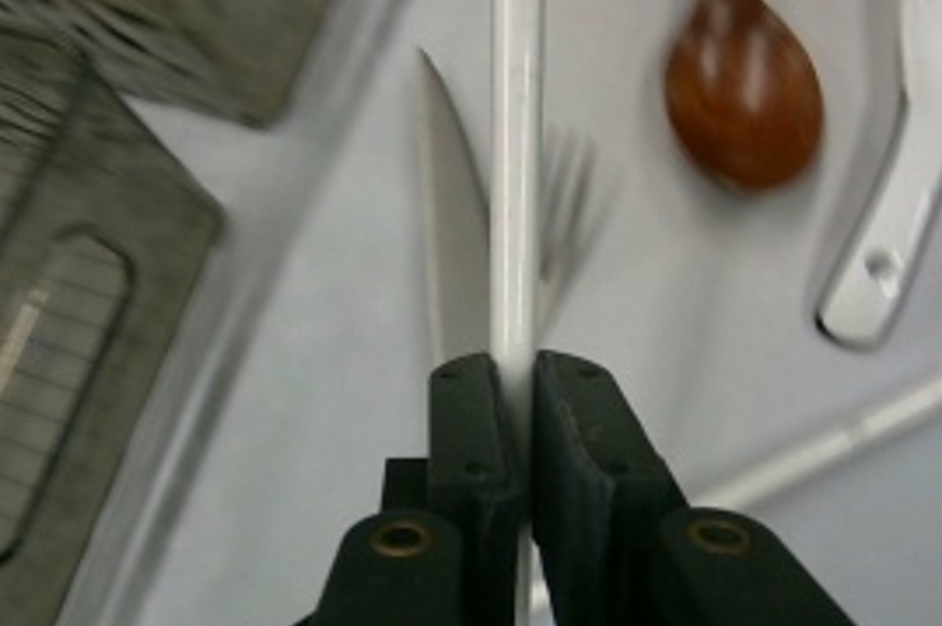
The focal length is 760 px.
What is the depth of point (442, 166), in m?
0.218
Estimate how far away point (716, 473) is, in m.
0.196
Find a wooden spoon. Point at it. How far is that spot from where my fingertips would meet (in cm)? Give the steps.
Where the fingertips would meet: pixel (515, 414), depth ≈ 11.4 cm
Wooden spoon: pixel (744, 92), depth ≈ 20.2 cm
Ahead = object depth - fingertip depth = 20.2 - 11.4 = 8.8 cm
Right of the fingertips ≈ 6.9 cm
Down from the fingertips ≈ -8.0 cm
Total distance = √(ahead² + right² + down²) = √(8.8² + 6.9² + (-8.0)²) = 13.7 cm
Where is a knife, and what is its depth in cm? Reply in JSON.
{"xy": [453, 215], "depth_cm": 21.4}
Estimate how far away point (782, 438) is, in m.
0.195
